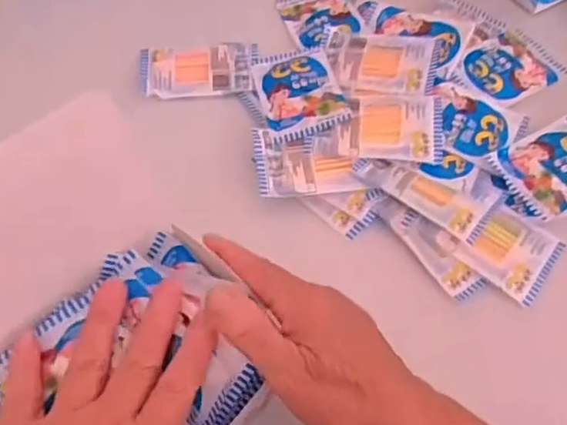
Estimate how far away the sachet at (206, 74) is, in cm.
52.5
